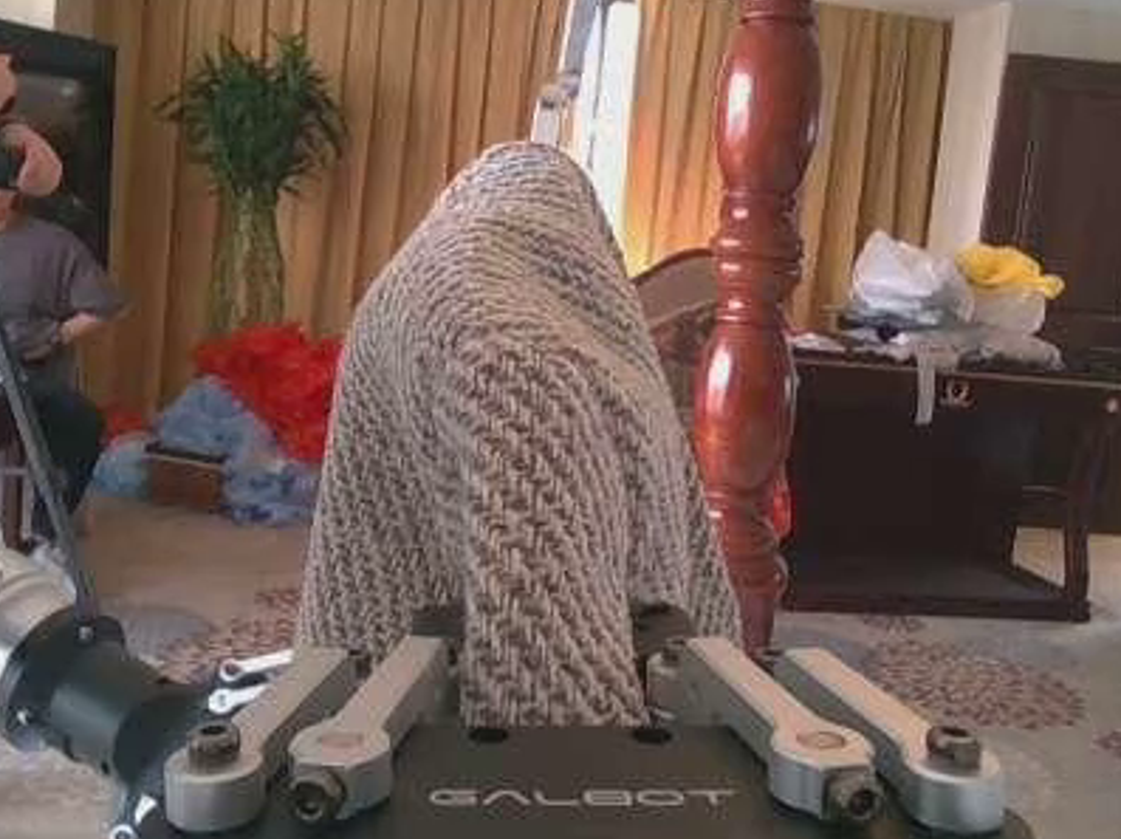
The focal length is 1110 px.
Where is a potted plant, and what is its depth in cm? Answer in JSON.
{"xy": [261, 120], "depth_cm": 446.0}
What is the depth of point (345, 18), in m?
4.966
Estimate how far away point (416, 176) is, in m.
5.121
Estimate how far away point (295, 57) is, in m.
4.512
